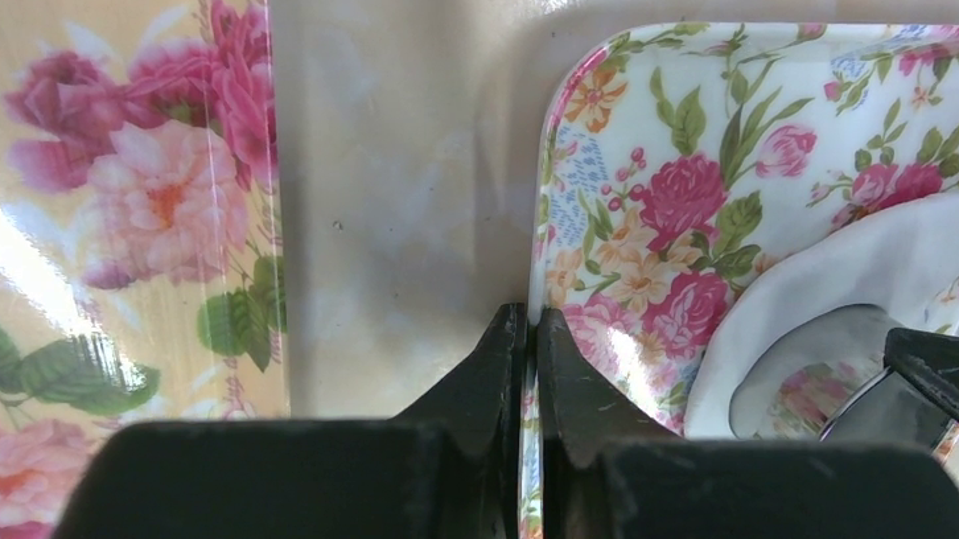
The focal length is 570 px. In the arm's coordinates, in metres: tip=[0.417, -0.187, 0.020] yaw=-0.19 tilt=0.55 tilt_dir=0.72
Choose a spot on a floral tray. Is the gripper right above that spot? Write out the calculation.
Floral tray: pixel (739, 134)
Spot straight below the gripper: (524, 318)
Error right in the picture ≈ 0.059 m
Error up in the picture ≈ 0.045 m
Picture right, in the arm's axes = (cos(yaw), sin(yaw)) = (cos(-0.19), sin(-0.19)) = (0.982, -0.189)
Picture up, in the arm's axes = (-sin(yaw), cos(yaw)) = (0.189, 0.982)
Move = error right × picture right + error up × picture up = 0.059 × (0.982, -0.189) + 0.045 × (0.189, 0.982) = (0.066, 0.033) m
New position = tip + move = (0.417, -0.187) + (0.066, 0.033) = (0.483, -0.154) m
Distance to move = √(0.066² + 0.033²) = 0.074 m
Lined up (within 0.02 m)? 0.074 ≥ 0.02, so no
